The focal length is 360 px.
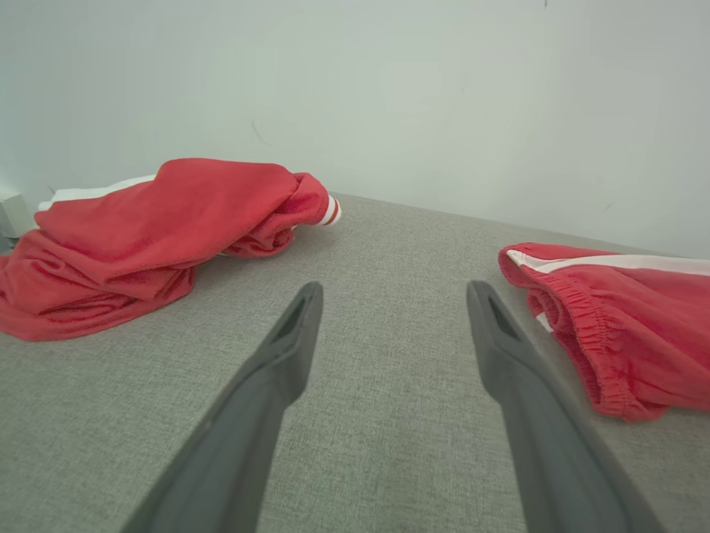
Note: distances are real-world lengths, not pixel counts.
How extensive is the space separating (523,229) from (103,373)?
0.409 metres

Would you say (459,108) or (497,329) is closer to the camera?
(497,329)

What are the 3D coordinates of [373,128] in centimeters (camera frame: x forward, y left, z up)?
(56.9, -3.0, 21.5)

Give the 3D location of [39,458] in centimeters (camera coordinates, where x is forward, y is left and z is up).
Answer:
(17.6, 15.2, -9.2)

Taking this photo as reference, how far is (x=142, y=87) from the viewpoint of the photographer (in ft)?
2.064

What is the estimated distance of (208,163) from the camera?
0.278 m

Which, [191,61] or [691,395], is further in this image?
[191,61]

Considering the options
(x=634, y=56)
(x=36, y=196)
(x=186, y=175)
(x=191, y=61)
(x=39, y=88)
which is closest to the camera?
(x=186, y=175)

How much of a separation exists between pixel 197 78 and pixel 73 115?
0.883 ft

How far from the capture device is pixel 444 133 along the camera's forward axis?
547 mm

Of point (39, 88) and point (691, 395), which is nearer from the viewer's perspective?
point (691, 395)

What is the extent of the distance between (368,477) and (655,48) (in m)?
0.608

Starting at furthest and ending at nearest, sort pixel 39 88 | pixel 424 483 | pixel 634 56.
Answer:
pixel 39 88
pixel 634 56
pixel 424 483

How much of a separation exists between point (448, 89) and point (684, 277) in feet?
1.302

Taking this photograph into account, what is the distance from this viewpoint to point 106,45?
24.00 inches

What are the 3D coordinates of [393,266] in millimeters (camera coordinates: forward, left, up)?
(308, -33, 0)

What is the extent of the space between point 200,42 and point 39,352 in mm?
524

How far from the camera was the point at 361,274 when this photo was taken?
0.971 ft

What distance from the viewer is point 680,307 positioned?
0.706 feet

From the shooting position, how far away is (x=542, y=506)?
0.182 feet

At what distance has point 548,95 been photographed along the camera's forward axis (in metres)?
0.488

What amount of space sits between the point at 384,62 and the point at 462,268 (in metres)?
0.368

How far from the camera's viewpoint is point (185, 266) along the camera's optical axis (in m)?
0.252
